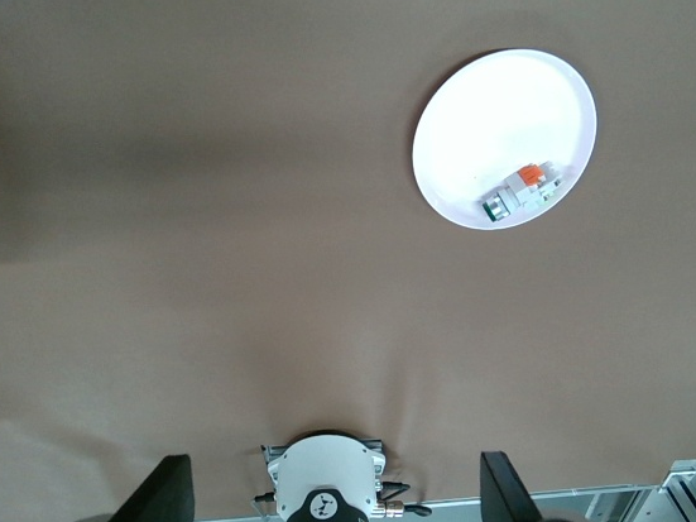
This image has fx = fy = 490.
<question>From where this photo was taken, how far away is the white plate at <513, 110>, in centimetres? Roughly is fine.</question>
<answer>48 cm.</answer>
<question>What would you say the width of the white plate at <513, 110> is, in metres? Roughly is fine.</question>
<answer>0.19 m.</answer>
